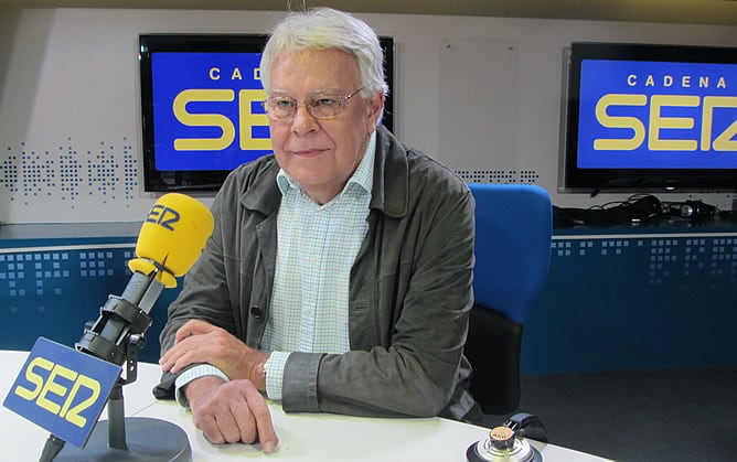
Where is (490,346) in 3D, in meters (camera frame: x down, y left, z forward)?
(0.29, -0.30, 1.52)

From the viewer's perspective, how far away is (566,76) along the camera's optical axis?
128 inches

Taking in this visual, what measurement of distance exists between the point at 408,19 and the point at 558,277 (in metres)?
1.51

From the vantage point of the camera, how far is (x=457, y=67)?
3.18 metres

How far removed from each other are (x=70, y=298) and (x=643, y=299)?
2722mm

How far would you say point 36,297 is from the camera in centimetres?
266

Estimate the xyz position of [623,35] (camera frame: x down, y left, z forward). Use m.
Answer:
(-1.06, -1.38, 3.29)

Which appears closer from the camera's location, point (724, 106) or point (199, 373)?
point (199, 373)

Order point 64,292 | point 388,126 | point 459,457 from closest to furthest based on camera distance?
point 459,457 → point 64,292 → point 388,126

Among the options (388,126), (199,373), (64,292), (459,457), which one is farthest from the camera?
(388,126)

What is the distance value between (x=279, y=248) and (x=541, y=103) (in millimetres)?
2373

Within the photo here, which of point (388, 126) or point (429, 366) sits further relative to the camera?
point (388, 126)

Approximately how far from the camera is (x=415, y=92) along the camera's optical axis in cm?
318

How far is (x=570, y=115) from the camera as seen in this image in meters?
3.23

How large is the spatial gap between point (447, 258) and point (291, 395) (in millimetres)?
403

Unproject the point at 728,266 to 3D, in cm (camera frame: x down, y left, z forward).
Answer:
(18, -183, 308)

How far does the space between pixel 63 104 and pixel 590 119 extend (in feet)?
8.85

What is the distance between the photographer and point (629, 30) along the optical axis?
3.28m

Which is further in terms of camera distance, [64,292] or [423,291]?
[64,292]

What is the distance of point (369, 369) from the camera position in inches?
41.9

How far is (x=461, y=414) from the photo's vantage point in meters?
1.22

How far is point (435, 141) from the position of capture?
127 inches

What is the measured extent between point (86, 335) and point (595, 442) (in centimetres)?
230
